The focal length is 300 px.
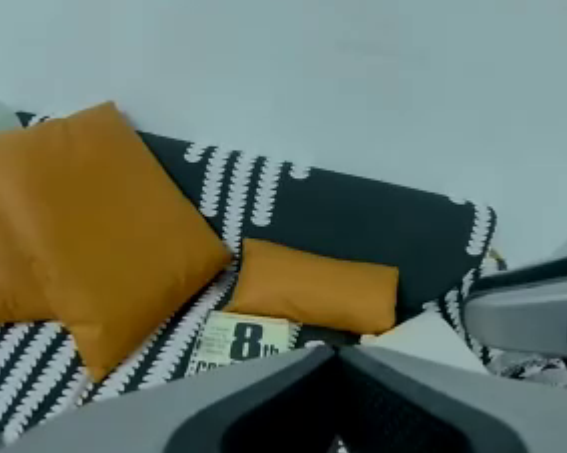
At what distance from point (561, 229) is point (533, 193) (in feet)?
0.572

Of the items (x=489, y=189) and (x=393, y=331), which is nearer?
(x=393, y=331)

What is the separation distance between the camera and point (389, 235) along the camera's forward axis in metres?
0.692

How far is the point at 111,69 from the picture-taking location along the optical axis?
721mm

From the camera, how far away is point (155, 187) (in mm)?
682

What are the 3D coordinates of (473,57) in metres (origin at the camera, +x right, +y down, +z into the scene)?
(0.406, -0.371, 0.517)

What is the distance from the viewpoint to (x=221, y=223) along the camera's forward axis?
2.486 feet

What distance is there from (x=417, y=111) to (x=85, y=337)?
0.808 metres

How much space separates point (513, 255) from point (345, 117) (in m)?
0.625

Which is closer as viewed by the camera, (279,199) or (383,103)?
(383,103)

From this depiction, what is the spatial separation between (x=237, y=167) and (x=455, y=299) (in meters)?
0.635

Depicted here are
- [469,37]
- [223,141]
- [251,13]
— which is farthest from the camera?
[223,141]

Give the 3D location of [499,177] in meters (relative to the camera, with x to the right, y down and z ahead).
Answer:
(0.534, -0.117, 0.626)

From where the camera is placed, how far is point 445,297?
70.0 cm

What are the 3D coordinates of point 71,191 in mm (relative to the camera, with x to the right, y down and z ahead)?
(-425, -62, 556)

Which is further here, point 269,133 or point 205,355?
point 269,133

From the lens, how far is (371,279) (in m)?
0.649

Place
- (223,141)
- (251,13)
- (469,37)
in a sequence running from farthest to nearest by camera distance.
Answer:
(223,141)
(251,13)
(469,37)

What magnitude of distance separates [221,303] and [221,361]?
0.609ft

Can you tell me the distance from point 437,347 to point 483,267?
0.901 feet

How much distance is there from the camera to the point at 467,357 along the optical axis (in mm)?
479

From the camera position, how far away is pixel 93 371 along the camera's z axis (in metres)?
0.500

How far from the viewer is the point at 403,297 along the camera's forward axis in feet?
2.363
